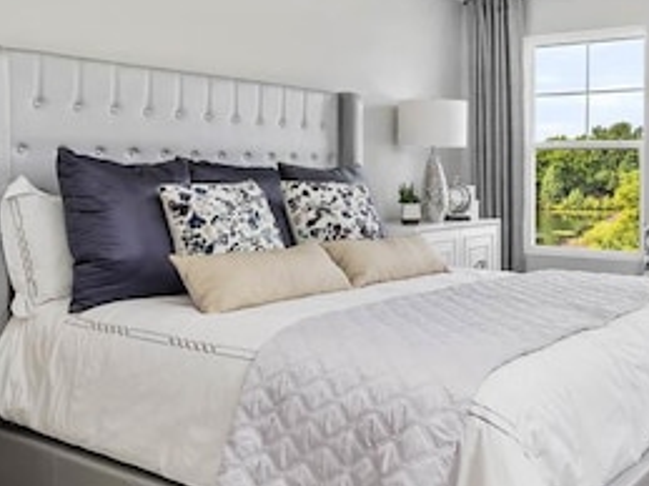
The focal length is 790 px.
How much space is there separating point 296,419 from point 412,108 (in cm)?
315

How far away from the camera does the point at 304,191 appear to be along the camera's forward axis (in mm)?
3502

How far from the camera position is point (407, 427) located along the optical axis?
1.76 meters

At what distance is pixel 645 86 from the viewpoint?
474 cm

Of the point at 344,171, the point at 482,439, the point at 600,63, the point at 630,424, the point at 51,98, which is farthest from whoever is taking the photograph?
the point at 600,63

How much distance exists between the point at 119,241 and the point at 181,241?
21 centimetres

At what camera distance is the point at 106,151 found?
10.9 ft

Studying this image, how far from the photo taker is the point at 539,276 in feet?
10.3

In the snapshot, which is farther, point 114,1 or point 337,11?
point 337,11

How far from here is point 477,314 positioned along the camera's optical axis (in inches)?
94.2

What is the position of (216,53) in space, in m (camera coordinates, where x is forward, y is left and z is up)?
(3.89, 0.51, 0.94)

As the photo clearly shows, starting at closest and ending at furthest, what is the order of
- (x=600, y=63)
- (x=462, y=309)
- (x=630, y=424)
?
(x=630, y=424) → (x=462, y=309) → (x=600, y=63)

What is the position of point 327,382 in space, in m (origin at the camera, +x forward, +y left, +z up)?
(1.95, -0.02, -0.33)

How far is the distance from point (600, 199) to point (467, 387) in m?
3.75

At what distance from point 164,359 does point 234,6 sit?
2.21 meters

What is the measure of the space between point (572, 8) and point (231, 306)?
3.59 meters

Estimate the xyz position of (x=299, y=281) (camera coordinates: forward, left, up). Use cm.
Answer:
(279, 7, -13)

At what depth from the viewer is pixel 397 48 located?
4.96m

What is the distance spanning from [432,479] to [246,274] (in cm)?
117

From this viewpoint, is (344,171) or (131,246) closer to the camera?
(131,246)

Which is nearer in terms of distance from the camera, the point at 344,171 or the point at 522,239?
the point at 344,171

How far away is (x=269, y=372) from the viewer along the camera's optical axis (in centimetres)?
208

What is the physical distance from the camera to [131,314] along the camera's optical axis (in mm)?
2604
